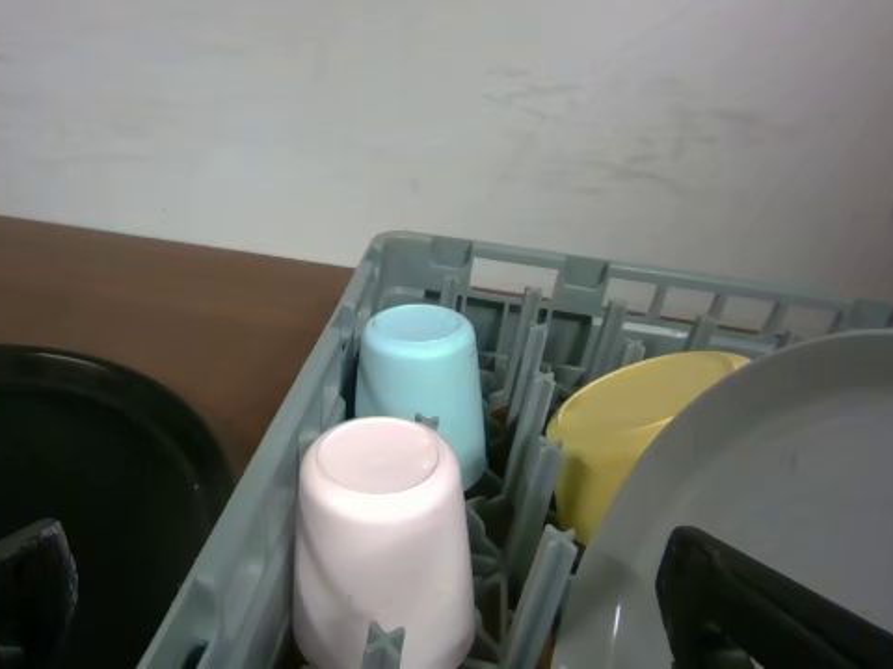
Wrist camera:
Can you confirm the plate @ (802,463) lies to the right of the end effector? True or false?
=> True.
Where does the light-blue cup sit, left or right, with respect to the gripper?
=> Right.
